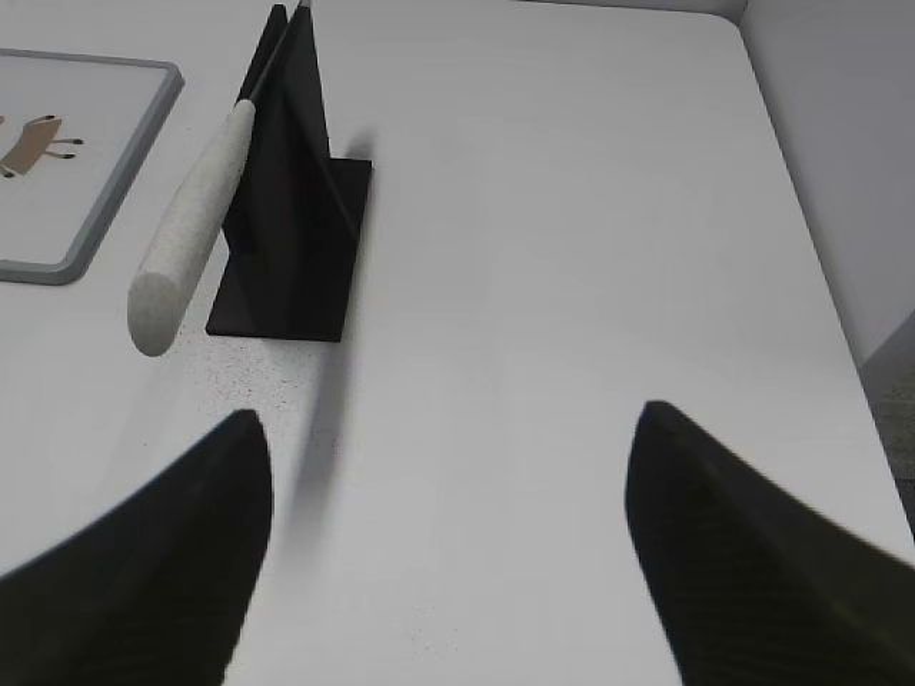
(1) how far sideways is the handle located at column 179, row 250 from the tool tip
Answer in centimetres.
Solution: 9.7 left
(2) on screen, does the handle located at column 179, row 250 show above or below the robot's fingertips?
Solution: above
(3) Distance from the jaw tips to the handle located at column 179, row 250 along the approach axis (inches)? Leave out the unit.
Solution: 5.8
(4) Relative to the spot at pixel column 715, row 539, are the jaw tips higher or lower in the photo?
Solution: higher
